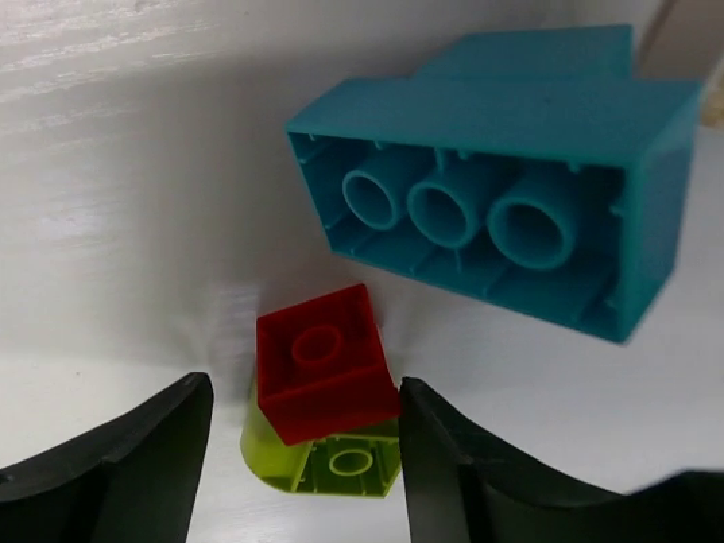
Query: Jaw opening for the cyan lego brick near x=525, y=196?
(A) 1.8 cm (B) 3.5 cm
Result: B
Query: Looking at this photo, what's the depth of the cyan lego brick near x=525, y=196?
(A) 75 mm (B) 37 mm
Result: A
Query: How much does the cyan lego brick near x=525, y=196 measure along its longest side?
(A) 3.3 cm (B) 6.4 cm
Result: B
